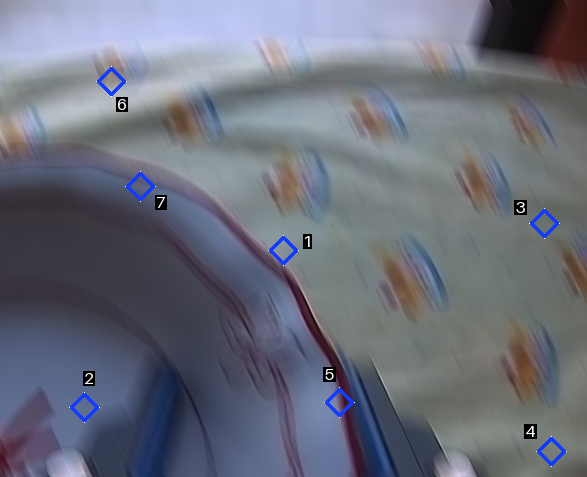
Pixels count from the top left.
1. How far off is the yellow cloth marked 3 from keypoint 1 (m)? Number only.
0.164
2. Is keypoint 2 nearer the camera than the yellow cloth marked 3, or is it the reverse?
keypoint 2
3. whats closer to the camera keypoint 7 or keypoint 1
keypoint 7
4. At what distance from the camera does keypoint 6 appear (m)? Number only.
0.321
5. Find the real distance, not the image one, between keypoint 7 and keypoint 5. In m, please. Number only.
0.072
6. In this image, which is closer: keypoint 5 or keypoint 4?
keypoint 5
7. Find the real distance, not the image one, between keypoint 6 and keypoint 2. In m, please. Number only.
0.264
